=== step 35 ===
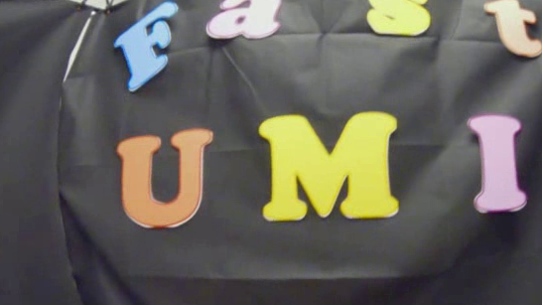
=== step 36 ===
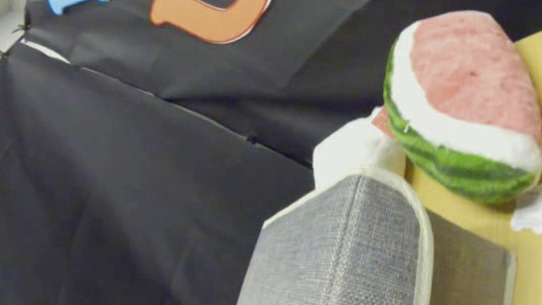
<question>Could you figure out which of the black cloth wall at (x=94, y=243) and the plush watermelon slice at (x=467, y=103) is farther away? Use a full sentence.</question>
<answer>Of the black cloth wall at (x=94, y=243) and the plush watermelon slice at (x=467, y=103), the one sitting further away is the black cloth wall.</answer>
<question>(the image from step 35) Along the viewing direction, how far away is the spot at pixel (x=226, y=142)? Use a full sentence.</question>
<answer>The spot at pixel (x=226, y=142) has a depth from the camera of 92.3cm.</answer>
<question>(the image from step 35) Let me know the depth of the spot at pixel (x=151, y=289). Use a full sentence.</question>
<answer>In camera coordinates, the spot at pixel (x=151, y=289) has a depth of 88.7cm.</answer>
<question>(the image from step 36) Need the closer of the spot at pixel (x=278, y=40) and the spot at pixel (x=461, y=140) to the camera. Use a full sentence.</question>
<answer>Comparing the spot at pixel (x=278, y=40) and the spot at pixel (x=461, y=140), the smaller distance from the camera belongs to the spot at pixel (x=461, y=140).</answer>
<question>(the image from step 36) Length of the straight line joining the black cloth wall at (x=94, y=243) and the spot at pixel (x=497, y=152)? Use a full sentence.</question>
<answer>The estimated distance from the spot at pixel (x=497, y=152) to the black cloth wall at (x=94, y=243) is 105.4cm.</answer>
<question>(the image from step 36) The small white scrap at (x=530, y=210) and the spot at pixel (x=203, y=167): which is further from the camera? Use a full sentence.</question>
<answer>Between the small white scrap at (x=530, y=210) and the spot at pixel (x=203, y=167), the more distant from the lens is the spot at pixel (x=203, y=167).</answer>
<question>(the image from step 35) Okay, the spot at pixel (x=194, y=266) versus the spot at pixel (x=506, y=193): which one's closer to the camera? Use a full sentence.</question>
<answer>Looking at the spot at pixel (x=194, y=266) and the spot at pixel (x=506, y=193), what sits nearer the lens is the spot at pixel (x=506, y=193).</answer>
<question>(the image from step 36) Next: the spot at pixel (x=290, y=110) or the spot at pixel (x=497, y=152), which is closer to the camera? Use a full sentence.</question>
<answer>Out of the spot at pixel (x=290, y=110) and the spot at pixel (x=497, y=152), closest to the camera is the spot at pixel (x=497, y=152).</answer>
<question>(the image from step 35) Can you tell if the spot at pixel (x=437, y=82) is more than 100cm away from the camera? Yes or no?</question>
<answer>no</answer>
